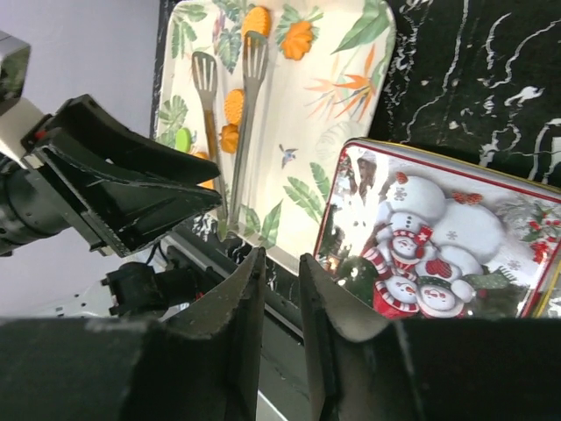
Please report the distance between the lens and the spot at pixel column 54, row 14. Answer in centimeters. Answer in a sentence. It's about 59 cm away.
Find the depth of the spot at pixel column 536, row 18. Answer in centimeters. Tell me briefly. Approximately 25 cm.
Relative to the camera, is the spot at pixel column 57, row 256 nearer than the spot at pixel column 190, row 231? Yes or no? no
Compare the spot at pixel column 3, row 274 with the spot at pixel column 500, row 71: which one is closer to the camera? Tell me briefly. The spot at pixel column 500, row 71, it seems.
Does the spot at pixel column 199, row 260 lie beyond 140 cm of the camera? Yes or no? no
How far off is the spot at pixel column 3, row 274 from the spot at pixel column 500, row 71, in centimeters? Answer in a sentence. It's about 86 cm.
